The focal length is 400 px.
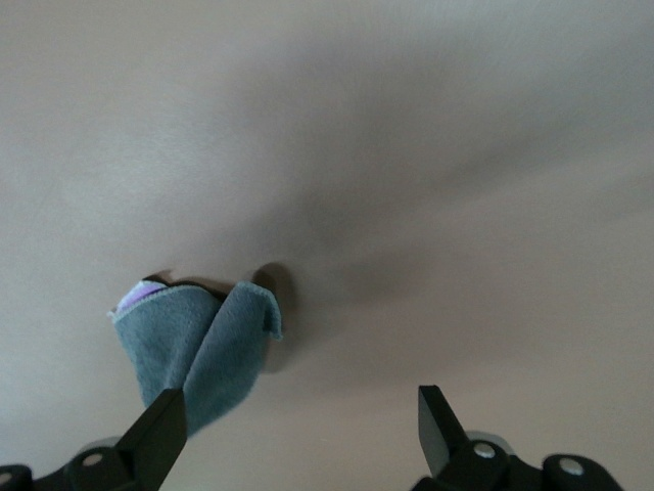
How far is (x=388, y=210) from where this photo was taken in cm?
24.8

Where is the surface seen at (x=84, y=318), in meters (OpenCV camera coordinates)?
(-0.229, 0.067, 0.366)

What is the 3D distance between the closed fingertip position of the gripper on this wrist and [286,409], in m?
0.222

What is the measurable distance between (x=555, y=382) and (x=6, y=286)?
0.478m

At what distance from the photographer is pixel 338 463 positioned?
15.24 inches

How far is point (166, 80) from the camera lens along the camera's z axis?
239mm

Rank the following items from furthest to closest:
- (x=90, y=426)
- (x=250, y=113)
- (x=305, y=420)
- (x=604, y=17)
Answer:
(x=90, y=426) → (x=305, y=420) → (x=250, y=113) → (x=604, y=17)

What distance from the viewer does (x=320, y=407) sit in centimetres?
35.2

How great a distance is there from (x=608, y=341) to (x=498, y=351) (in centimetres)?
6.9

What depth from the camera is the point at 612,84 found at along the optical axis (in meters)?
0.191

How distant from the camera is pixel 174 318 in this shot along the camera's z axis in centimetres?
29.8

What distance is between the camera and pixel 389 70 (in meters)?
0.210

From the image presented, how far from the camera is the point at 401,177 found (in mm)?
237

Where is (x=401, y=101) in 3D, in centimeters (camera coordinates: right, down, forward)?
(3.9, -8.0, 21.6)

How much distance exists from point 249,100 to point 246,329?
154 millimetres

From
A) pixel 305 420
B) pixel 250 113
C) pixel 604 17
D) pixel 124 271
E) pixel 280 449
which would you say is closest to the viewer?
pixel 604 17

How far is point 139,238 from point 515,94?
27.3 cm

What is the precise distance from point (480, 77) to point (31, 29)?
269mm

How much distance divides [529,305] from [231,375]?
21.2cm

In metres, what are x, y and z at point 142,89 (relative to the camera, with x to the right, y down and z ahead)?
(-0.117, -0.098, 0.245)

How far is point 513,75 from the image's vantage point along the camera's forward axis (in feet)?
0.650

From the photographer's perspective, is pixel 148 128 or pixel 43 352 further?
pixel 43 352

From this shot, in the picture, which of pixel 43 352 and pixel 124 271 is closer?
pixel 124 271

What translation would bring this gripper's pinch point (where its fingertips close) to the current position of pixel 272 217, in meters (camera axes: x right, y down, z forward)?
(-0.028, -0.080, 0.105)

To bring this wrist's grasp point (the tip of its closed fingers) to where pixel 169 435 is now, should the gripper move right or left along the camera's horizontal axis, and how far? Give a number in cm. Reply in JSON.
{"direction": "left", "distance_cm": 4.4}

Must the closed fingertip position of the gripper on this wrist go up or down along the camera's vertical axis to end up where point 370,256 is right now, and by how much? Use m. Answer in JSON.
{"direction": "up", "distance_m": 0.054}

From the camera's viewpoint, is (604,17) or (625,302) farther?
(625,302)
